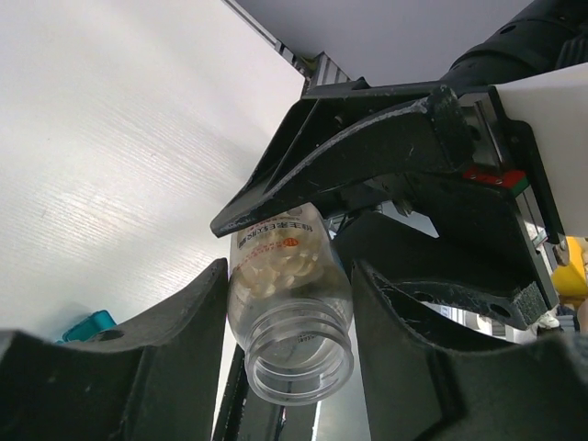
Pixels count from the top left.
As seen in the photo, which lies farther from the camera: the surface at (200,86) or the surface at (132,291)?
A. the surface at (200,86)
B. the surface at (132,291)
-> A
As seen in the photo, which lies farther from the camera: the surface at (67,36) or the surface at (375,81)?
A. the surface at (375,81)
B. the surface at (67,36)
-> A
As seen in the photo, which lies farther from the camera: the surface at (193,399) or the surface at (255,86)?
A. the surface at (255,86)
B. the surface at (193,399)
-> A
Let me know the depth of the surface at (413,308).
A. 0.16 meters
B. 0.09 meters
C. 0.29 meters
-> B
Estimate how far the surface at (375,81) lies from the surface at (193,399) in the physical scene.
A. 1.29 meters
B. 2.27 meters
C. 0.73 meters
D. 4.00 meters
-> C
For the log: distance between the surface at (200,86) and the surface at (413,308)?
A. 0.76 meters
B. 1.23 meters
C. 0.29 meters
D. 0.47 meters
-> D
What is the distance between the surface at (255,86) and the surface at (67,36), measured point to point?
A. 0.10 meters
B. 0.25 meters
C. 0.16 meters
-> B
